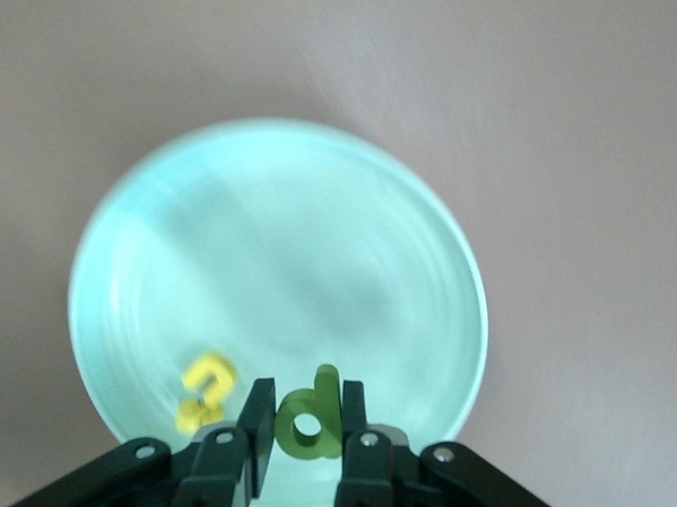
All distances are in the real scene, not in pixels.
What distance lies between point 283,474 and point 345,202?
0.485ft

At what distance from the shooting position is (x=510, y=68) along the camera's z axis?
0.198 meters

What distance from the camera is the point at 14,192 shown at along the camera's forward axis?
0.710ft

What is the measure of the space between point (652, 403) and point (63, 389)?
32.3 cm

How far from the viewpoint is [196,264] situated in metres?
0.217

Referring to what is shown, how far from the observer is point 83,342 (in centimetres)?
20.8

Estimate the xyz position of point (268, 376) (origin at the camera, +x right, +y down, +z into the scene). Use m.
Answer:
(-0.037, 0.065, 0.230)

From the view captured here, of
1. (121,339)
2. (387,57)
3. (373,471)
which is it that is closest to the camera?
(373,471)

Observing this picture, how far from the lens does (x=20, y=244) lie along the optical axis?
22.3 centimetres

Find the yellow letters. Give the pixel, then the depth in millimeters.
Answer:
(222, 376), 225 millimeters

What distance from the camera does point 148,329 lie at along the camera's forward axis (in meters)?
0.223

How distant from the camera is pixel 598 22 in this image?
0.632ft

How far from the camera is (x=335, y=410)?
14.6cm

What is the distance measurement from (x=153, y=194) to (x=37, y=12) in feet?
0.321

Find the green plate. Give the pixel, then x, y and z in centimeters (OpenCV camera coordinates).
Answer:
[314, 202], at (-1.1, -2.4, 20.9)

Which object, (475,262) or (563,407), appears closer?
(475,262)

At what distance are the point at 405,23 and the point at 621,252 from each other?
154 mm

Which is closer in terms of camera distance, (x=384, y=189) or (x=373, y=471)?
(x=373, y=471)

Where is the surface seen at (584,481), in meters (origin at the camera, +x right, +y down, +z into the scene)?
(0.141, 0.131, 0.249)
